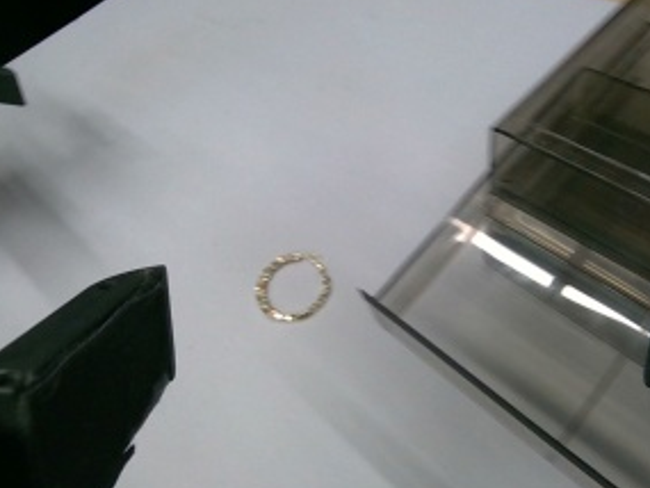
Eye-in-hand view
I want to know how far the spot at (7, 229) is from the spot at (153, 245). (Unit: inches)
Somewhere around 5.2 in.
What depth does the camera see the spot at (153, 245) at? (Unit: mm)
The camera is 341 mm from the spot at (153, 245).
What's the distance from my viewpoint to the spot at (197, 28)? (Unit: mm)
I'd say 473 mm.
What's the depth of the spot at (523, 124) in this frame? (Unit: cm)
It's about 18.5 cm away.
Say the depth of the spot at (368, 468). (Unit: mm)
232 mm or so.
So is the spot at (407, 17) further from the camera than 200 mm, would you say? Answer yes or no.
yes
